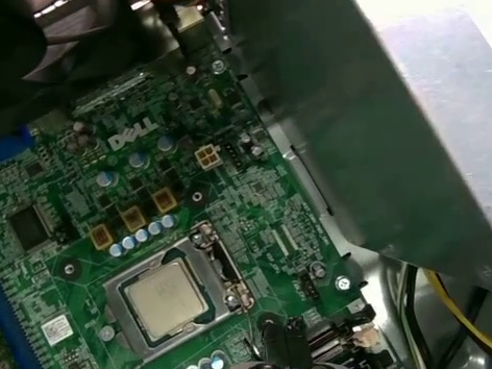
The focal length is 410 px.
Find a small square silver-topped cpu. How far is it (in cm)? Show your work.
Location: (166, 299)
Edge pixels: (138, 316), (195, 284)
Size in the image = √((195 − 138)² + (316 − 284)²) = 65 px
Physical size ≈ 3.3 cm
Distance from the camera = focal length × physical size / size in the image = 410 × 3.3 / 65 = 20.8 cm
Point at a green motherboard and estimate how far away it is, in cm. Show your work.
Location: (153, 222)
Edge pixels: (18, 319), (285, 161)
Size in the image = √((285 − 18)² + (319 − 161)²) = 310 px
Physical size ≈ 16.0 cm
Distance from the camera = focal length × physical size / size in the image = 410 × 16.0 / 310 = 21.2 cm
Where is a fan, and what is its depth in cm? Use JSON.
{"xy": [3, 65], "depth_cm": 12.8}
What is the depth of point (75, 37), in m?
0.152
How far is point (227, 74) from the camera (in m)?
0.226
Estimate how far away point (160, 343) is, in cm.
20.6
